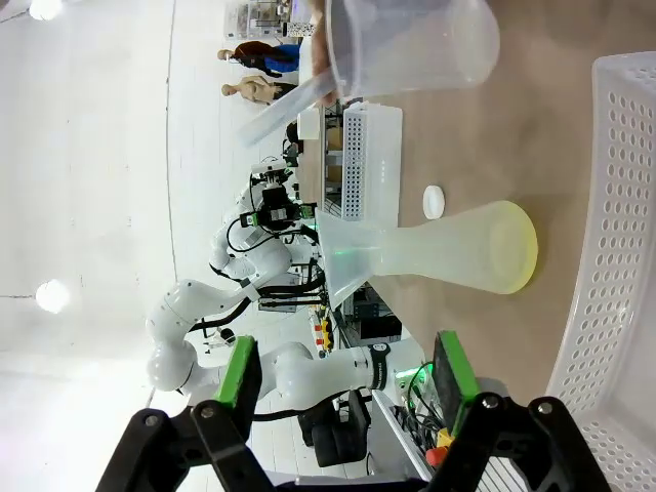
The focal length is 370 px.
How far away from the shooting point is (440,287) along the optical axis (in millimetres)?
583

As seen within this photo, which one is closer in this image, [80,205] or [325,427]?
[325,427]

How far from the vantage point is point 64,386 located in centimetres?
315.5

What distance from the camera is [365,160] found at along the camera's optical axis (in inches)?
34.92

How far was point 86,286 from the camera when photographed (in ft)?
13.099

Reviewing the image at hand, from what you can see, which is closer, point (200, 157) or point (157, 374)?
point (157, 374)

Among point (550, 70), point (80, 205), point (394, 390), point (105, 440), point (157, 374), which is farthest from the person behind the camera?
point (80, 205)

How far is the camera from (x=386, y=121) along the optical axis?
0.684m

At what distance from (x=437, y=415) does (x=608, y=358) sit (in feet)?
2.299

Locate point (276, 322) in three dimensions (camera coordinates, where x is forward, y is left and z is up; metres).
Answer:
(3.752, 0.558, -0.720)

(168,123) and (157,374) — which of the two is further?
(168,123)

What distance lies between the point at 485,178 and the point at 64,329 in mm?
5261

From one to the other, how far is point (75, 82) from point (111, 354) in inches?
135.20

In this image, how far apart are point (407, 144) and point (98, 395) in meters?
4.104

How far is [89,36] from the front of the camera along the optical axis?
328.0 cm

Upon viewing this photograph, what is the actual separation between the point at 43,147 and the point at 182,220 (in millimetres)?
2113

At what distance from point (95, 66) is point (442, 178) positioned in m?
4.628

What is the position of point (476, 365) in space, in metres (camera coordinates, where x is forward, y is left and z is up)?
(0.471, -0.202, -0.156)

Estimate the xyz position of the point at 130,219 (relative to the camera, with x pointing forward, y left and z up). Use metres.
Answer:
(3.975, 2.375, 0.386)

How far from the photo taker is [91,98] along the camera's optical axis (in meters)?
3.502

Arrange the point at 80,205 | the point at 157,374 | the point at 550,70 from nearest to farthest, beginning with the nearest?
the point at 550,70 < the point at 157,374 < the point at 80,205

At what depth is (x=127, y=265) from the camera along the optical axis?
4.083 meters

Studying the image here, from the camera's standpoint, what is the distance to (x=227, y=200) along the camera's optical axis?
4205 mm
